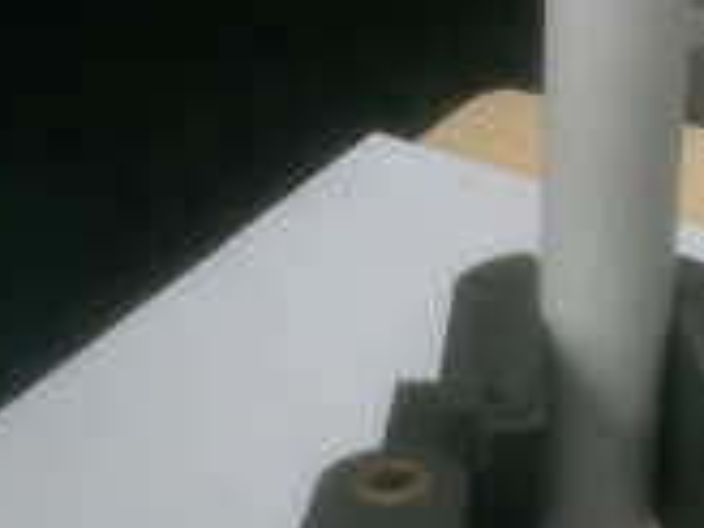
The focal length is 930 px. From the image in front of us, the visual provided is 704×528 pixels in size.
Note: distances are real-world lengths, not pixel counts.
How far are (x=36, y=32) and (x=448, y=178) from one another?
1.201ft

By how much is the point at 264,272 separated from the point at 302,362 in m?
0.085

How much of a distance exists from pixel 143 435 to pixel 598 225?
0.375 m

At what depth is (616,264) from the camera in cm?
8.5

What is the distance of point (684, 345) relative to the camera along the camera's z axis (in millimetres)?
83

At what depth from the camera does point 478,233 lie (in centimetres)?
46.0

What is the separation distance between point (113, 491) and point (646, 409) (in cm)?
35.6

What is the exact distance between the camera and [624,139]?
0.269ft

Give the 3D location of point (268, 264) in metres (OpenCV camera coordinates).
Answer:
(-0.042, 0.000, 0.505)

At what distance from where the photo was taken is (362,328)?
43.6 centimetres

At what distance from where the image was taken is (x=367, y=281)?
1.518ft

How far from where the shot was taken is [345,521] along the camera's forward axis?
2.61 inches

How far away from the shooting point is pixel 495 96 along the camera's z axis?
0.608 m

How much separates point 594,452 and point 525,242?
0.359 metres

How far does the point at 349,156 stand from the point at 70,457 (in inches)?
9.21

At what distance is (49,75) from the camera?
729 millimetres

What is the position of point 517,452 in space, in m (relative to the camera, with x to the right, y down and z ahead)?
(0.013, 0.015, 0.073)

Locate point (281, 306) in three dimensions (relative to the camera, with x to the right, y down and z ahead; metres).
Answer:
(-0.033, 0.021, 0.471)
